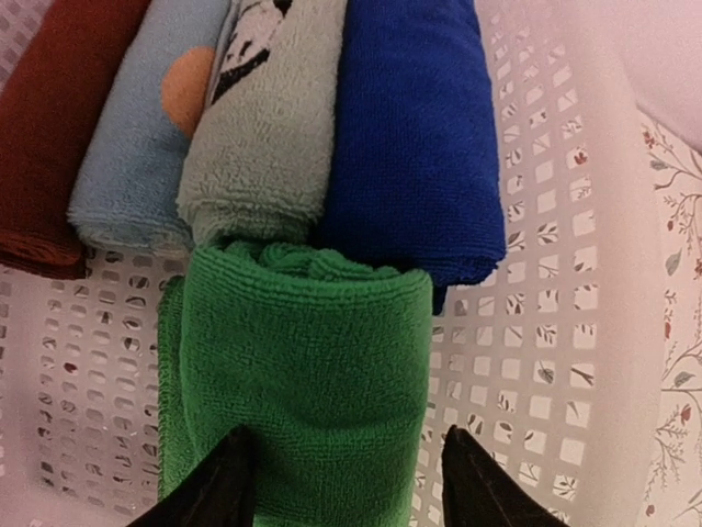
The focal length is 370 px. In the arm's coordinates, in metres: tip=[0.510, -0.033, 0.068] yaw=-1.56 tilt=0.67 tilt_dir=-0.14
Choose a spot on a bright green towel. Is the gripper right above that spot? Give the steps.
Bright green towel: pixel (298, 345)
Where the gripper would land: (349, 447)
Error right in the picture ≈ -0.013 m
Error up in the picture ≈ 0.029 m
Picture right, in the arm's axes = (cos(yaw), sin(yaw)) = (cos(-1.56), sin(-1.56)) = (0.011, -1.000)
Picture up, in the arm's axes = (-sin(yaw), cos(yaw)) = (1.000, 0.011)
Move = error right × picture right + error up × picture up = -0.013 × (0.011, -1.000) + 0.029 × (1.000, 0.011) = (0.029, 0.013) m
New position = tip + move = (0.510, -0.033) + (0.029, 0.013) = (0.539, -0.020) m
Distance to move = √(0.029² + 0.013²) = 0.032 m
Lined up (within 0.02 m)? 0.032 ≥ 0.02, so no
